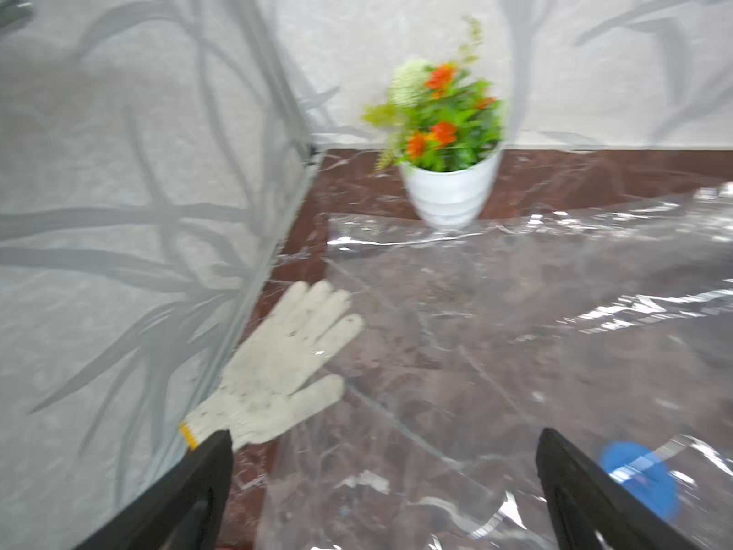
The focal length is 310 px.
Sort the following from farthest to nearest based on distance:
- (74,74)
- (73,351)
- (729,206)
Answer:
1. (729,206)
2. (73,351)
3. (74,74)

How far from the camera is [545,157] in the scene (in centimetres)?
45.8

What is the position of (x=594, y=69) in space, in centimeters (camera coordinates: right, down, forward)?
(31.0, -26.1, 39.9)

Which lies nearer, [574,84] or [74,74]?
[74,74]

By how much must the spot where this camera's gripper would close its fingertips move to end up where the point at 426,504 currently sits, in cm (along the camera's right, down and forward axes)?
(5.1, 14.8, 18.7)

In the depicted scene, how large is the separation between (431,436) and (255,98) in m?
0.530

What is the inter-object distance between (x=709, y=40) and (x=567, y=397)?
0.432 m

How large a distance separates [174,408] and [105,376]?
0.103 m

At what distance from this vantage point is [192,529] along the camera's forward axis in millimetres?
84

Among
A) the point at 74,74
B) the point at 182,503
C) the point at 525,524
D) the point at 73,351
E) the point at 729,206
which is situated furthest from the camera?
the point at 729,206

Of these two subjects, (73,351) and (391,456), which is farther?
(73,351)

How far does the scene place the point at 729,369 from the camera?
27.6cm

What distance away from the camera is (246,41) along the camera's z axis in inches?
18.86

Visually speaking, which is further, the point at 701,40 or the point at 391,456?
the point at 701,40

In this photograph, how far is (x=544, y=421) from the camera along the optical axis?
292 millimetres

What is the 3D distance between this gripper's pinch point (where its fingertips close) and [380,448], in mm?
247

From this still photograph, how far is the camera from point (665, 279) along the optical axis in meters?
0.330

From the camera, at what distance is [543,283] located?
0.360 metres

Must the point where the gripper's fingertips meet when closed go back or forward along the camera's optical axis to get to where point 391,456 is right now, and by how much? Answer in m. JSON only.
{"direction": "forward", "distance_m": 0.213}

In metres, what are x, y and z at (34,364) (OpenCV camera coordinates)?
(-0.309, 0.078, 0.304)

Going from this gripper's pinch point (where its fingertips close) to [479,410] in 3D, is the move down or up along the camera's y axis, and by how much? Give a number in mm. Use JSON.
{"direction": "down", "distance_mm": 80}

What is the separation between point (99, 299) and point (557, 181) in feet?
1.932

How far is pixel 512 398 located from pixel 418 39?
45.8 centimetres

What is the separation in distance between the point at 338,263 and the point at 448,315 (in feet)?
0.555

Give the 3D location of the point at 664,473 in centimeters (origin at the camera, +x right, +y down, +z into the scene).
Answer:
(25.7, 16.0, 25.2)

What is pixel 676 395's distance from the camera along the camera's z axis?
0.906 ft

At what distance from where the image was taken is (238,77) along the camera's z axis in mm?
476
